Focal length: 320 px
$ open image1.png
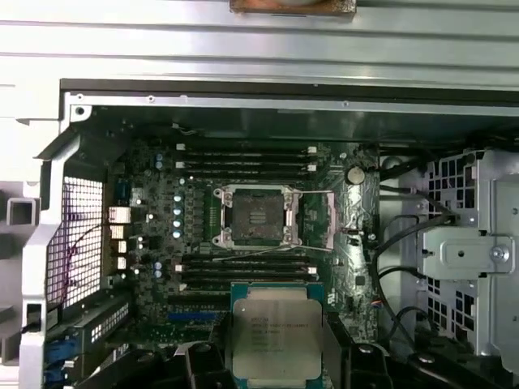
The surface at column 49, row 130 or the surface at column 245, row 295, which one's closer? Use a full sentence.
Of the surface at column 245, row 295 and the surface at column 49, row 130, the shallower in depth is the surface at column 245, row 295.
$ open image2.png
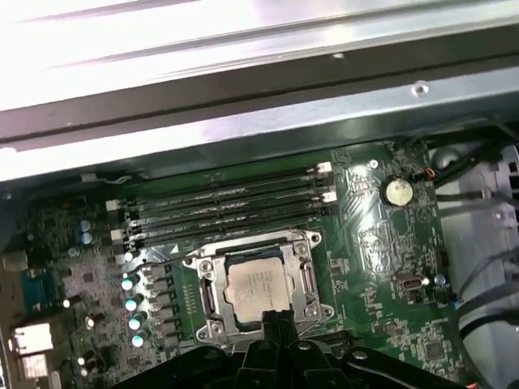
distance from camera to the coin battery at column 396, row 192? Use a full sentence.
The picture puts the coin battery at column 396, row 192 at a depth of 0.236 metres.
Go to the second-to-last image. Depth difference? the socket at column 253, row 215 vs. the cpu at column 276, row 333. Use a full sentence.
The additional distance from the camera to the socket at column 253, row 215, beyond the cpu at column 276, row 333, is 0.220 metres.
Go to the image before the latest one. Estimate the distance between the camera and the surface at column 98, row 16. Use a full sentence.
The surface at column 98, row 16 appears at a camera distance of 0.394 metres.
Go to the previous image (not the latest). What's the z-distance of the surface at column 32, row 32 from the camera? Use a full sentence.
Along the camera's viewing axis, the surface at column 32, row 32 is 0.392 metres out.
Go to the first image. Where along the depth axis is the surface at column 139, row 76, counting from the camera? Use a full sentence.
The surface at column 139, row 76 lies at roughly 0.395 metres from the camera.
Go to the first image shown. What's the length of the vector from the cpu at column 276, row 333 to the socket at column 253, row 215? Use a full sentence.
Between the cpu at column 276, row 333 and the socket at column 253, row 215, the distance is 0.225 metres.
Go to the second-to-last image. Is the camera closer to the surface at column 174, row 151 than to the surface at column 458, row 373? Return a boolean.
false
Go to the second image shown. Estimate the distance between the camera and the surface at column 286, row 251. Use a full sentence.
The surface at column 286, row 251 sits 0.232 metres from the camera.
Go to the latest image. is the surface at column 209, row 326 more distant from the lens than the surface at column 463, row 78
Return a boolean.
true
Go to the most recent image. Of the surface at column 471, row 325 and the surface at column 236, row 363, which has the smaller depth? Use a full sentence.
Comparing how far the surface at column 471, row 325 and the surface at column 236, row 363 are from the camera, the nearer is the surface at column 236, row 363.
